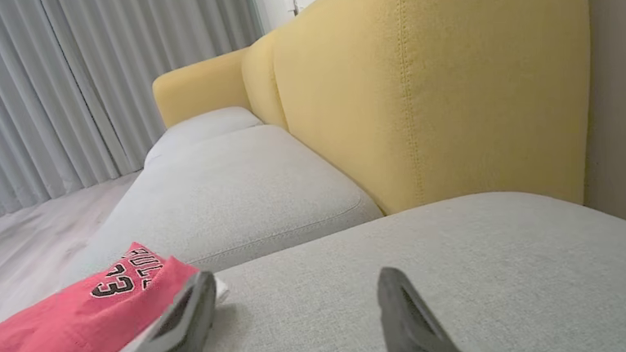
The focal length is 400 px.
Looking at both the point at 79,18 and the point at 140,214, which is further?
the point at 79,18

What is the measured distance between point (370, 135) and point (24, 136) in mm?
3571

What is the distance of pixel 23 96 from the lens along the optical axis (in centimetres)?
320.5

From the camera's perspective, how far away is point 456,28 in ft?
1.818

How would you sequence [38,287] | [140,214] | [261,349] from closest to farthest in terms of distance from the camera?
1. [261,349]
2. [140,214]
3. [38,287]

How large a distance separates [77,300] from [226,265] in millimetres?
316

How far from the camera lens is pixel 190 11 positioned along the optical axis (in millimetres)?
3416

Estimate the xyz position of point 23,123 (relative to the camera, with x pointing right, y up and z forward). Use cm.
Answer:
(-235.9, 43.4, 325.0)

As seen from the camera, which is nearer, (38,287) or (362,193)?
(362,193)

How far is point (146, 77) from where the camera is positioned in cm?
342.8

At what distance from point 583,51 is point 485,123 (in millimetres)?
168

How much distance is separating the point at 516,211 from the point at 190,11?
3484 millimetres

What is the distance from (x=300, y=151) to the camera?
99.7cm

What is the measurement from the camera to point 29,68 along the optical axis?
319.7 cm

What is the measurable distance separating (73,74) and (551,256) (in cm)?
373.4

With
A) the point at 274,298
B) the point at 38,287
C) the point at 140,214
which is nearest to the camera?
the point at 274,298

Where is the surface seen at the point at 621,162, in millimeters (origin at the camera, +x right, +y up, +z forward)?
(457, 19, 622)

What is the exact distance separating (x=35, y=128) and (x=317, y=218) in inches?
138.93

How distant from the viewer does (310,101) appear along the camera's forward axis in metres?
1.075

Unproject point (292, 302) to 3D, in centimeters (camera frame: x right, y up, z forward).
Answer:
(-1.7, -10.7, 33.0)

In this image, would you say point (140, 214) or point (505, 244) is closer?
point (505, 244)

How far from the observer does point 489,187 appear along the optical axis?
610 mm

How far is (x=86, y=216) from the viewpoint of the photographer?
8.142 ft
